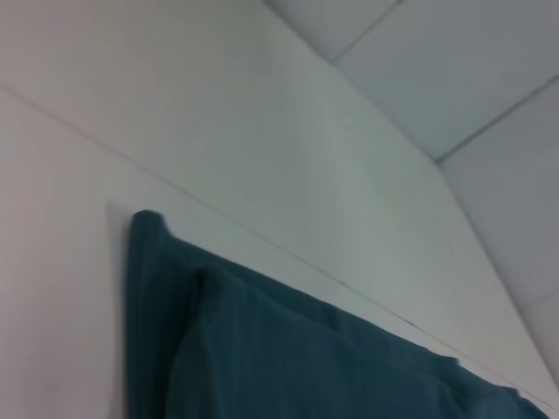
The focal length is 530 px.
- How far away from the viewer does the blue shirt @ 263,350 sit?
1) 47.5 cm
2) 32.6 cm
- 2
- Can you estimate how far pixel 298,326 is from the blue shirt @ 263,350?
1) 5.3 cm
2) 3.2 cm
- 1
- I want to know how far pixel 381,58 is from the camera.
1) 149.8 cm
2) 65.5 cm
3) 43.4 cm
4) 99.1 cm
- 4
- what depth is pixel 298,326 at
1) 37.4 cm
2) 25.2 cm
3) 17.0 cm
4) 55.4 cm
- 1
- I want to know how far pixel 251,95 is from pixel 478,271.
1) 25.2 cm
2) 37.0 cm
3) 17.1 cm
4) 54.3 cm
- 4
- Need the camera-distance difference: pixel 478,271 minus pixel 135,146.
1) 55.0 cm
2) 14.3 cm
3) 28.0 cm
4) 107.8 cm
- 1
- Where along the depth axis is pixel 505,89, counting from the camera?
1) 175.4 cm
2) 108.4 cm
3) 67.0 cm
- 2
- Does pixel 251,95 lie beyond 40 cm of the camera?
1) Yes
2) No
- 1
